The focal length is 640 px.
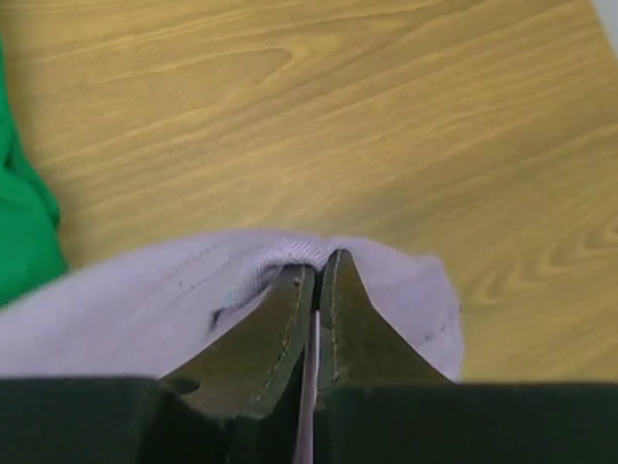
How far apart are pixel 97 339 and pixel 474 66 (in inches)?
10.11

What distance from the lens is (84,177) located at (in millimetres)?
313

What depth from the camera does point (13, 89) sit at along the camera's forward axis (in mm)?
313

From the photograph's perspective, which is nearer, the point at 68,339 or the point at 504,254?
the point at 68,339

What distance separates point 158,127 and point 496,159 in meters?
0.19

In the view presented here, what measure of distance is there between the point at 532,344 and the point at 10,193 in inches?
10.72

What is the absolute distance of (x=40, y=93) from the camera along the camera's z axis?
0.32 m

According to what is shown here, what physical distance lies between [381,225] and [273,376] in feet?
0.88

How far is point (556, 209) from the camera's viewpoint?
0.37 meters

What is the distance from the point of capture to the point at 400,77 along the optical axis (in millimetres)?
360

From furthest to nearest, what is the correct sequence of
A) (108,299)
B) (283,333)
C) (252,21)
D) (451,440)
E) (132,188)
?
(252,21)
(132,188)
(108,299)
(283,333)
(451,440)

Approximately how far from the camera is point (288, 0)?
0.35m

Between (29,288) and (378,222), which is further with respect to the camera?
(378,222)

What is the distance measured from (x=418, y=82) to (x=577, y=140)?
10.7 centimetres

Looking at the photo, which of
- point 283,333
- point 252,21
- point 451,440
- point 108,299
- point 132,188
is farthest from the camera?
point 252,21

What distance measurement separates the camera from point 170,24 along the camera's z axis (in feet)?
1.10

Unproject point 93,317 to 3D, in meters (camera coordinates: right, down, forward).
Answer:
(-0.090, 0.035, 0.274)

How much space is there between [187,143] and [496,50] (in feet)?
0.64

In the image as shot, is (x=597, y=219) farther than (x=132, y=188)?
Yes

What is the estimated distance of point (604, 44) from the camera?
15.64 inches

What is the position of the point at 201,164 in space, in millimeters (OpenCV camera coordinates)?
(-55, -35, 327)

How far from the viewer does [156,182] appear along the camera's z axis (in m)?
0.32

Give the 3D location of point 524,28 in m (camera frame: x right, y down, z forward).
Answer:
(0.136, -0.129, 0.385)
